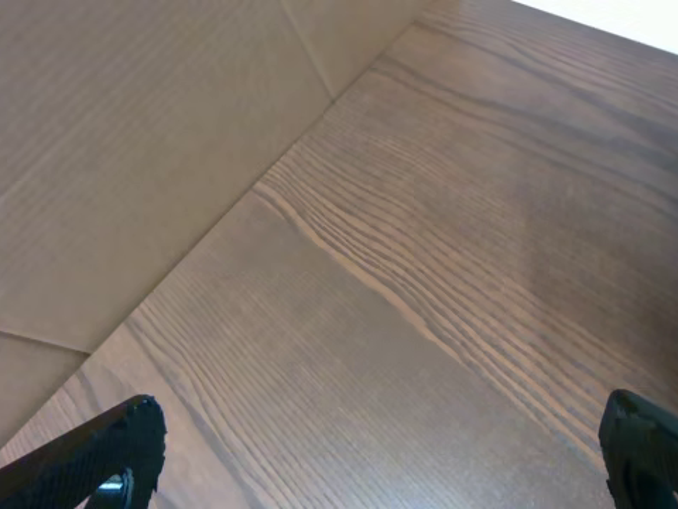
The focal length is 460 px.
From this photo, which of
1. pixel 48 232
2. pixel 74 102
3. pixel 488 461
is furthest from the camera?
pixel 48 232

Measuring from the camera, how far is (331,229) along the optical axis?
45.0 centimetres

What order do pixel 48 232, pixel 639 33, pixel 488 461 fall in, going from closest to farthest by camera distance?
pixel 488 461 < pixel 48 232 < pixel 639 33

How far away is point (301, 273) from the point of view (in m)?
0.44

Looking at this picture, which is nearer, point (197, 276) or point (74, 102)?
point (74, 102)

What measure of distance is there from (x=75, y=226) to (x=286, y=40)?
0.25m

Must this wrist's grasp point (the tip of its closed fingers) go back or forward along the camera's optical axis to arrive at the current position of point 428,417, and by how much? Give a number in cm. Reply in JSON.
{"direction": "forward", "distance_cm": 25.3}

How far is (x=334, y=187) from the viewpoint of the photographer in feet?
1.54

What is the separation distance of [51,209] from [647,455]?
0.42m

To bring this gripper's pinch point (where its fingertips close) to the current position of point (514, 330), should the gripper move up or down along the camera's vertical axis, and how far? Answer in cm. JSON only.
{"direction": "down", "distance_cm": 2.6}

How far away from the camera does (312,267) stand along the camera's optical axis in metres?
0.44

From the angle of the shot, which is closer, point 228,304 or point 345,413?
point 345,413

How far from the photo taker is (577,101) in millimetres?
418

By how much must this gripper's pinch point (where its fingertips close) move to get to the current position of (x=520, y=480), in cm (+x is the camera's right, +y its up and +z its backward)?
(12.1, -12.4, -21.5)

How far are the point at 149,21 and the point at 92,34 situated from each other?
0.04 meters

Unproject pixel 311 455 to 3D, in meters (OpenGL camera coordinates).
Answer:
(-0.021, -0.160, -0.367)

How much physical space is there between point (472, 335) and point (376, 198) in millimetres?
163

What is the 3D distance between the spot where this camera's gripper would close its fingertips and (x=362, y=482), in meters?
0.29

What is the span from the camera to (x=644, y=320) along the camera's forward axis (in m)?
0.32

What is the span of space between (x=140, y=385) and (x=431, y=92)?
16.25 inches

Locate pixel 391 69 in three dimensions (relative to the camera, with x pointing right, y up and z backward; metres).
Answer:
(0.060, 0.207, -0.512)

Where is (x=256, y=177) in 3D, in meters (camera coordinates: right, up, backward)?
(-0.088, 0.083, -0.504)

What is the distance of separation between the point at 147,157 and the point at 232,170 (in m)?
0.09

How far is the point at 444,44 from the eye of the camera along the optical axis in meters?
0.50

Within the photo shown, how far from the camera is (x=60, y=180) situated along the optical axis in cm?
37.4

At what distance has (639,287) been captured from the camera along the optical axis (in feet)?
1.09

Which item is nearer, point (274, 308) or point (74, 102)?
point (74, 102)
